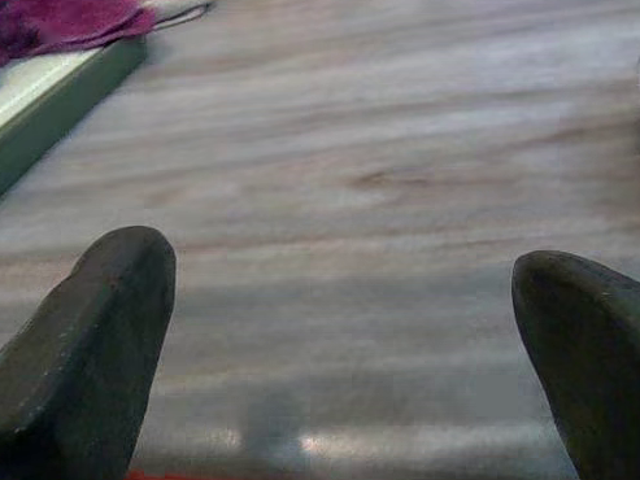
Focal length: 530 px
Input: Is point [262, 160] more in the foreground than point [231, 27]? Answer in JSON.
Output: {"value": true}
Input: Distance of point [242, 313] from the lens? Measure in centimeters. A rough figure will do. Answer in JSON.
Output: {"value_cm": 17}
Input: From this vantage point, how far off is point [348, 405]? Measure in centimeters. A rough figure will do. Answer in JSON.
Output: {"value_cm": 14}
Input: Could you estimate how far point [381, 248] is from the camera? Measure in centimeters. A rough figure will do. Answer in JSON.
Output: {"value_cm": 19}
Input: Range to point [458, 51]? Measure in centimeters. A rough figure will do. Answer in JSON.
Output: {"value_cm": 32}
